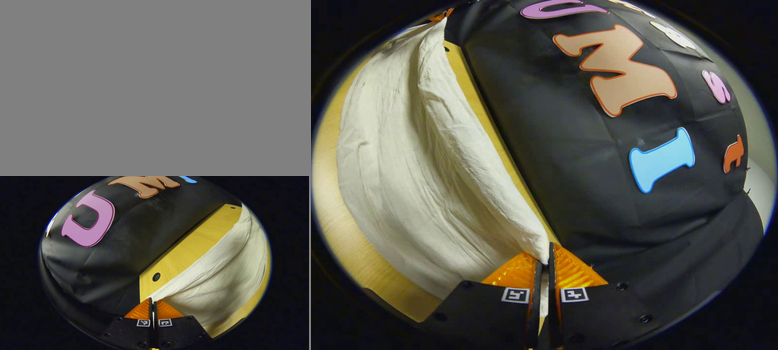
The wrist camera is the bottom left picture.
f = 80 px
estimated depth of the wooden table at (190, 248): 327 mm.
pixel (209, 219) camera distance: 328 mm.
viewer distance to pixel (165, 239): 382 mm.
